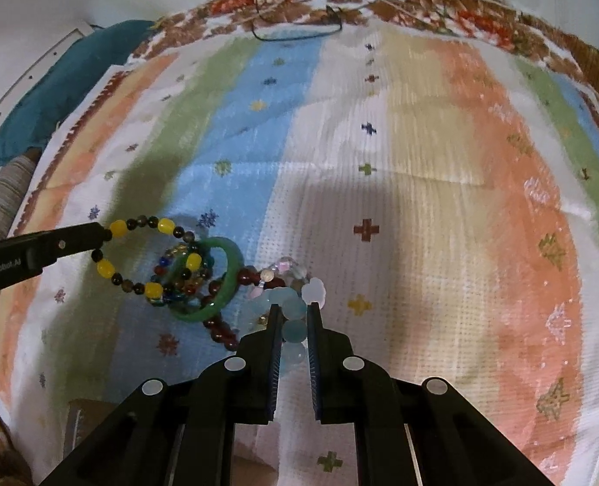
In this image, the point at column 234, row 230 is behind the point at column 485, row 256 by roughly 4.8 centimetres.
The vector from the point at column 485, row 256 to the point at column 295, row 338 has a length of 16.4 centimetres.
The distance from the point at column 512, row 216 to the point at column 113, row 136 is 56.2 centimetres.
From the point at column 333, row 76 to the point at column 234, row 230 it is 25.4 centimetres.
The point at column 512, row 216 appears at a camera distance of 18.7 centimetres.
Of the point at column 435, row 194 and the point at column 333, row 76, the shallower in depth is the point at column 435, row 194.
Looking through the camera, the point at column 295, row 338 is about 12.3 centimetres away.
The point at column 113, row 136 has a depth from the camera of 35.2 centimetres.
